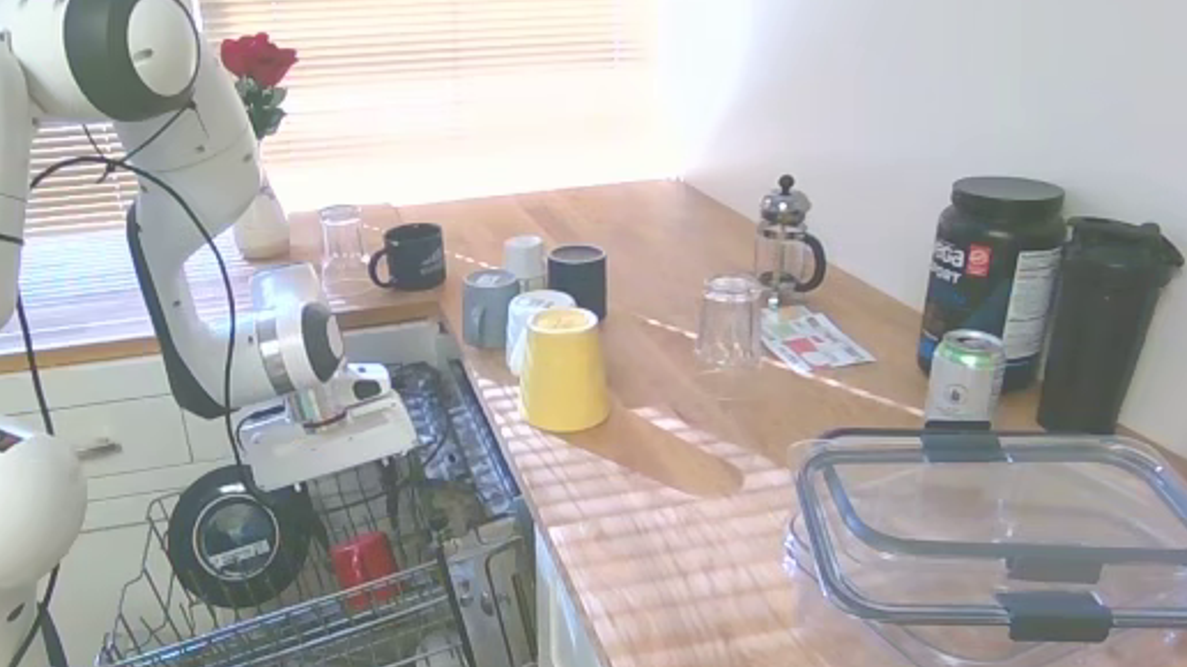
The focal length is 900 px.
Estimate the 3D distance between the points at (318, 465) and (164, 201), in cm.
40.6
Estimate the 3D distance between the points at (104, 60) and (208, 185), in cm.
19.2
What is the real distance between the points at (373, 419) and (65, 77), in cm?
56.4
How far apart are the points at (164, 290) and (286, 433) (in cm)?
26.6
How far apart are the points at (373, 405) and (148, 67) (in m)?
0.533
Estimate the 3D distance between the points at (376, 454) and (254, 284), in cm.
24.9
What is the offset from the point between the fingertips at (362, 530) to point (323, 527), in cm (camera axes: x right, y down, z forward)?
-4.5, -0.7, -2.0
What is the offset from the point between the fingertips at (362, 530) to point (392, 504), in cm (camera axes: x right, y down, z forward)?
3.8, -3.4, -1.4
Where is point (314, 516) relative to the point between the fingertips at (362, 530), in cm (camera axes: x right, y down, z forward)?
-5.6, -2.2, -2.5
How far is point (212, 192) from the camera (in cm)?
78.6
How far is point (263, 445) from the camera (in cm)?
106.3
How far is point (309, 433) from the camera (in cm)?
107.1
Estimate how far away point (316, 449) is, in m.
1.074
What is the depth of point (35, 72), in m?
0.618
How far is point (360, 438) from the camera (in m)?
1.078
